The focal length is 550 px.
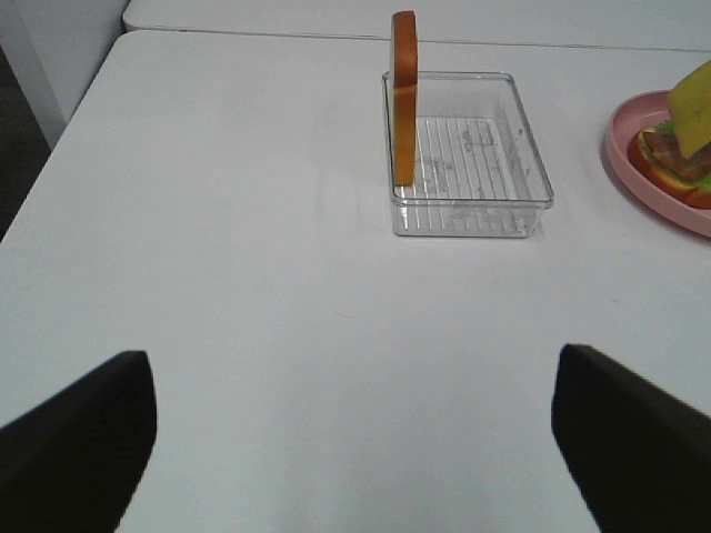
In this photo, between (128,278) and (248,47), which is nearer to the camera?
(128,278)

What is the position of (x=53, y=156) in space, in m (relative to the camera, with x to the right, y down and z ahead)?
(-0.286, -0.083, 0.529)

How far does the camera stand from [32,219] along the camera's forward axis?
1.560ft

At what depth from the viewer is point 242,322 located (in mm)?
415

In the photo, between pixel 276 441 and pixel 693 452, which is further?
pixel 276 441

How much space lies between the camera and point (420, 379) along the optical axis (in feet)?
1.28

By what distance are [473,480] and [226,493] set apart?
0.15 m

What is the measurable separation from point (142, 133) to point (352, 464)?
388mm

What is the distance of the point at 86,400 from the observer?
3.67 inches

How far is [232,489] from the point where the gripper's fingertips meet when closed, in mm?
256

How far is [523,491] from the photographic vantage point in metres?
0.34

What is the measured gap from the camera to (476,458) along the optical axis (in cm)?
35.4

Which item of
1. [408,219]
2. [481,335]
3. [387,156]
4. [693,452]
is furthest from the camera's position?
[387,156]

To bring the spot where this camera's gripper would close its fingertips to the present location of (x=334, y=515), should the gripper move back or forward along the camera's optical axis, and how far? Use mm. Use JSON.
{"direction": "forward", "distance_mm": 207}

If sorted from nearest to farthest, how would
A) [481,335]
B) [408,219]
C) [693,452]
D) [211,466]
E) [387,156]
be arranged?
[693,452]
[211,466]
[481,335]
[408,219]
[387,156]

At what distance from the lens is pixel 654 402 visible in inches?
3.63

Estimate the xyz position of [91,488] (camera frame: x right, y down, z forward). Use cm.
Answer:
(-4.4, 4.2, 9.4)

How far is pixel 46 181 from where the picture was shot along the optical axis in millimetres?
506

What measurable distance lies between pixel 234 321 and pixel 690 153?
1.365 feet

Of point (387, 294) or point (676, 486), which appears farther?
point (387, 294)

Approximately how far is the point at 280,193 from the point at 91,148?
196 mm

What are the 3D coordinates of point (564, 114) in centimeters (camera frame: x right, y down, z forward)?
(23.2, -14.0, 60.6)

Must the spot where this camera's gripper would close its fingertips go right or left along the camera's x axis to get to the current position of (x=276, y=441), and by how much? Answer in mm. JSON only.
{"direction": "left", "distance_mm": 50}

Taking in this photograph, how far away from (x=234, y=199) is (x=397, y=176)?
0.15 meters

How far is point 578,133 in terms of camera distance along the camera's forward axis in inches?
23.02

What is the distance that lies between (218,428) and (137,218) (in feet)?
0.69

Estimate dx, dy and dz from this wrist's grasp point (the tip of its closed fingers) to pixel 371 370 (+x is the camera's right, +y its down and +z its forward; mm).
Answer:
(13, 60, 272)
